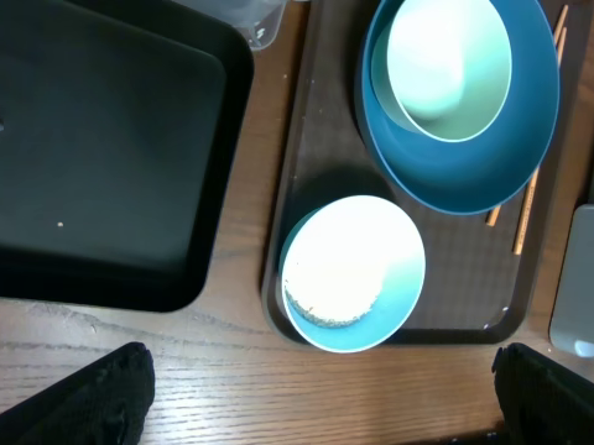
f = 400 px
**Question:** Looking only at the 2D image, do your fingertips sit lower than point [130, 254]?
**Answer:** Yes

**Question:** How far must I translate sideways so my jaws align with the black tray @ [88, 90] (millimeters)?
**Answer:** Left by 149 mm

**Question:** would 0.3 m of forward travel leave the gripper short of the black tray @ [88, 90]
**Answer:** No

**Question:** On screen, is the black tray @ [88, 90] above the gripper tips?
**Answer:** Yes

